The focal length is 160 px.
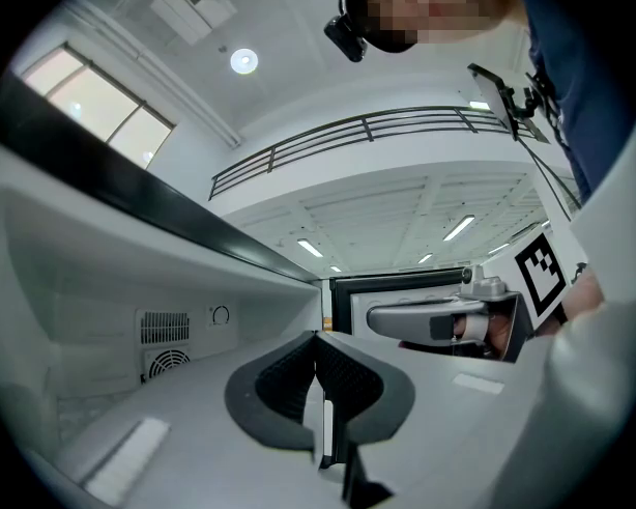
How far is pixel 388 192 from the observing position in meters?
2.09

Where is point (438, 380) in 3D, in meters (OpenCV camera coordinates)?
(0.047, 0.049, 0.042)

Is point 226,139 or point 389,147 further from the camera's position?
point 226,139

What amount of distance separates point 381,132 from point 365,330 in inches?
97.78

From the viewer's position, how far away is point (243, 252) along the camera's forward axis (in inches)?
4.13

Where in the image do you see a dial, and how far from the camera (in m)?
(222, 315), 0.293 m

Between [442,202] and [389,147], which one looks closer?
[389,147]

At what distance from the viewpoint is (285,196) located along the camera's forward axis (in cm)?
183.0

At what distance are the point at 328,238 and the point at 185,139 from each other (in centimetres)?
371.3

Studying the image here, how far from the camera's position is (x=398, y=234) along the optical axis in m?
3.31

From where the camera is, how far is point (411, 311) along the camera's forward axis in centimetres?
11.8

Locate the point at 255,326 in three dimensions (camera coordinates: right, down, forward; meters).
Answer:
(-0.141, 0.162, 0.322)

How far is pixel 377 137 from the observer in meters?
1.72

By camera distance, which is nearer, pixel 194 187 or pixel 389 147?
pixel 389 147

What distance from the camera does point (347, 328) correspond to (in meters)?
0.28

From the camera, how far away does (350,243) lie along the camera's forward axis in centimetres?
375.9

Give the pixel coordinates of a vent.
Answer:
(165,327)

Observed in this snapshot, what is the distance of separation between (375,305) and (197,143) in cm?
408.0

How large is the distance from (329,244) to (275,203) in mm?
2059
